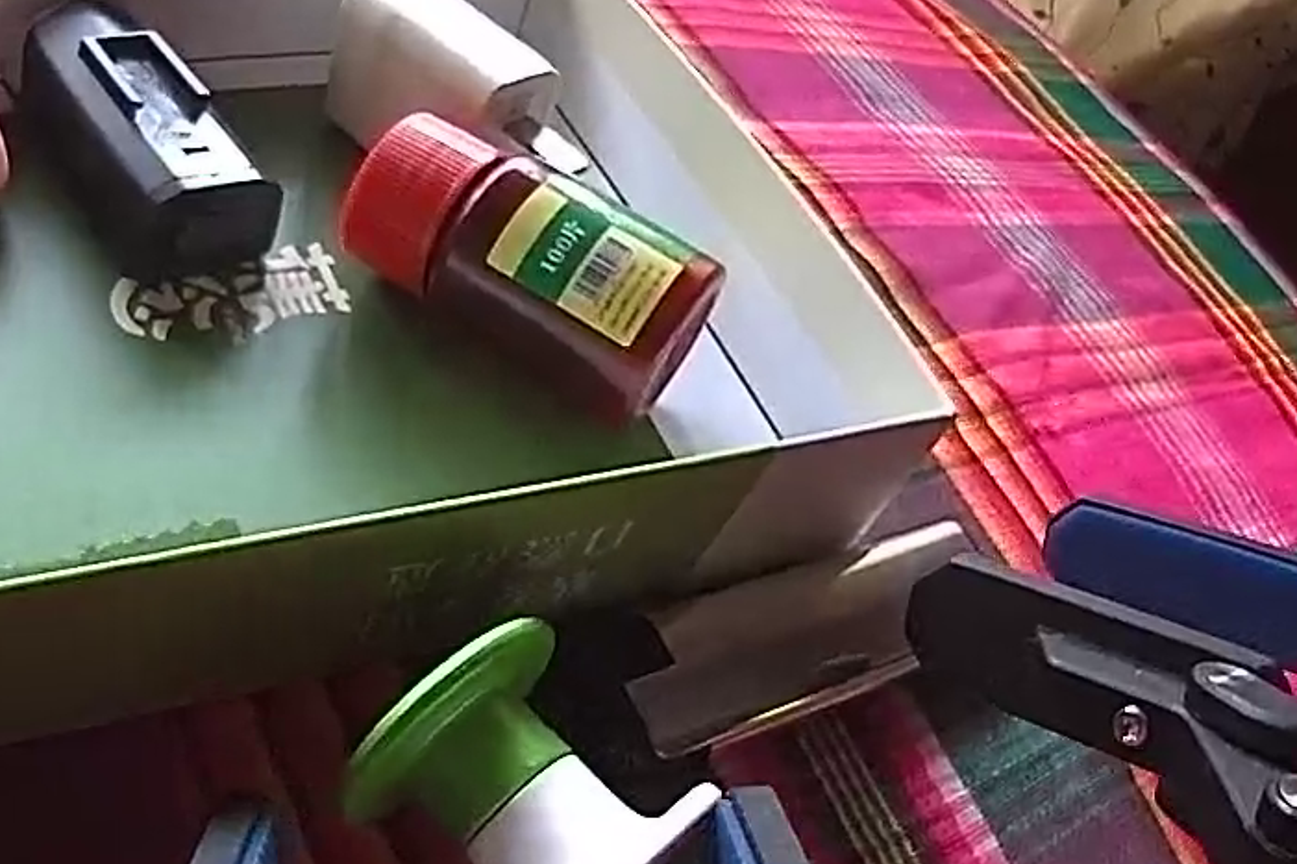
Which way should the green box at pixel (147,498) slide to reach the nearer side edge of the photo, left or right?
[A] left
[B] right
A
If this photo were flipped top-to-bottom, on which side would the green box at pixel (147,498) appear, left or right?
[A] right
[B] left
B
